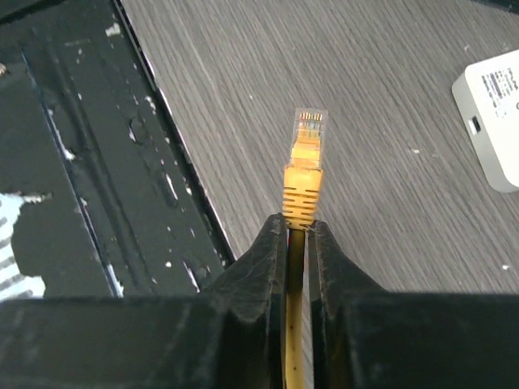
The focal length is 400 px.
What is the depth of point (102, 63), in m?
0.242
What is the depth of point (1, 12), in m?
0.243
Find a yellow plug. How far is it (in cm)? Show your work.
Position in the image: (302, 180)
Edges: (284, 167), (321, 170)
Apparent size = sqrt((321 - 284)^2 + (170 - 167)^2) = 37 px
Physical size ≈ 1.3 cm
Depth = focal length * physical size / apparent size = 400 * 1.3 / 37 = 14.1 cm
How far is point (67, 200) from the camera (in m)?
0.224
